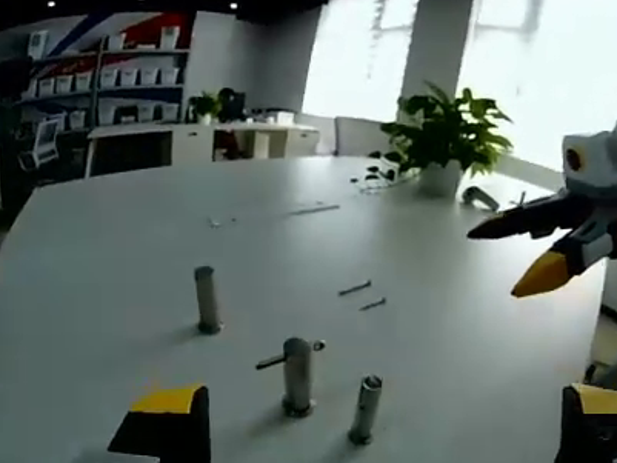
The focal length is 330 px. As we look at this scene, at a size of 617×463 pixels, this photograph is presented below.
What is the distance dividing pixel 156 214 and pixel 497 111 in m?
0.945

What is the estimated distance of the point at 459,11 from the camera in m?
2.269

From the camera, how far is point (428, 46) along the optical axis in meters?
2.601

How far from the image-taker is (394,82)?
123.60 inches

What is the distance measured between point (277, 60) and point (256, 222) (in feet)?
16.488

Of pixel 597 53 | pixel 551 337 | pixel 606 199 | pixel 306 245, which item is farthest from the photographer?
pixel 597 53

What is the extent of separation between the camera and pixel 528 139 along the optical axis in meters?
2.072

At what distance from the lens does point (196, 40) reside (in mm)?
4439

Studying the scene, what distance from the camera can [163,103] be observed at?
4452 mm

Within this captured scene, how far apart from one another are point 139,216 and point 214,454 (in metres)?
0.520

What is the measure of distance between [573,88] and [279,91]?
409.4cm

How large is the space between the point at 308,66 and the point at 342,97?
0.926 m

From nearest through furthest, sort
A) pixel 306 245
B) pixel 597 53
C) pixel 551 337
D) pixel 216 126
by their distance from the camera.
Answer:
pixel 551 337, pixel 306 245, pixel 597 53, pixel 216 126

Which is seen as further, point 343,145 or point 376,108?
point 376,108

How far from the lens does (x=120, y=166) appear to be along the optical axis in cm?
425.4

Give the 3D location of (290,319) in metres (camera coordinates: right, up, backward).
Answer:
(-0.022, -0.092, -0.339)

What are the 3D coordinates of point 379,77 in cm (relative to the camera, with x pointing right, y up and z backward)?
(71.1, 172.4, -329.1)

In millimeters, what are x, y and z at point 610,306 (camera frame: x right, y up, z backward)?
(2168, -543, -1576)

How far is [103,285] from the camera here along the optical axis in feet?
1.178

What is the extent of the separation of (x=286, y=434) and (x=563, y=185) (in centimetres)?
259.4

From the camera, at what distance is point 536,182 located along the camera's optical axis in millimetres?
2067

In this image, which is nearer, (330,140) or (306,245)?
(306,245)

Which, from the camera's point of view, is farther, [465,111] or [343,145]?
[343,145]
